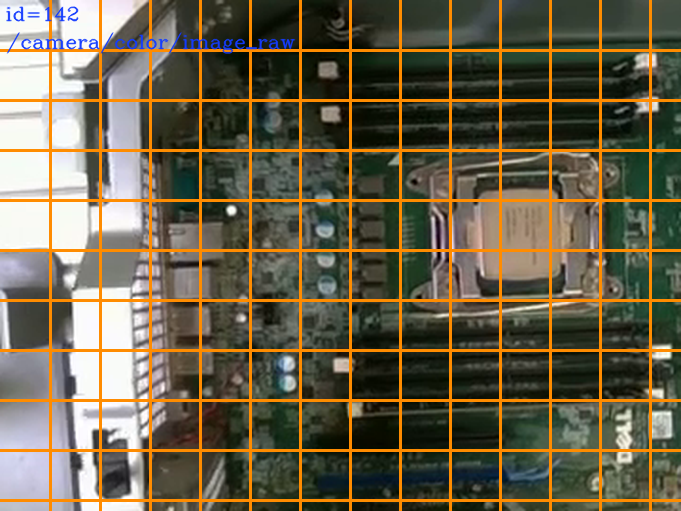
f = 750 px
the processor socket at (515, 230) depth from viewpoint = 0.356 m
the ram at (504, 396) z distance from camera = 0.356 m
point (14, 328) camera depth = 0.335 m
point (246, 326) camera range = 0.354 m
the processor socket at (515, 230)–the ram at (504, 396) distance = 0.079 m
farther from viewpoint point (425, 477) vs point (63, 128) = Point (425, 477)
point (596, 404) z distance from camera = 0.356 m
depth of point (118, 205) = 0.222 m
